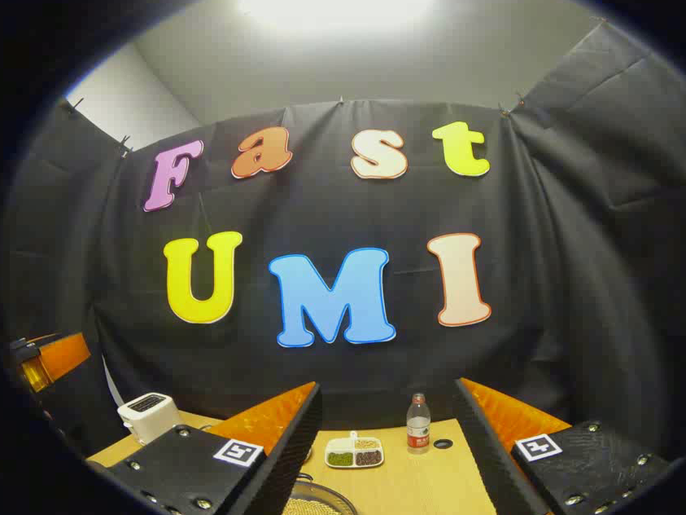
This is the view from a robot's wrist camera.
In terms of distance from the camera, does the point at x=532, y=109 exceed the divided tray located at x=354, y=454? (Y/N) Y
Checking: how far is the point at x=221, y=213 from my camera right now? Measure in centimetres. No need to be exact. ~79 centimetres
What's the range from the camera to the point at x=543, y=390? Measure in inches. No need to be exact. ~21 inches
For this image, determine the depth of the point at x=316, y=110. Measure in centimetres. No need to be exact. ~84 centimetres
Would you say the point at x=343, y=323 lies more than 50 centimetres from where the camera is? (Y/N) Y
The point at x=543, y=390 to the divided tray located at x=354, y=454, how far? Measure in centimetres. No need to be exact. ~63 centimetres
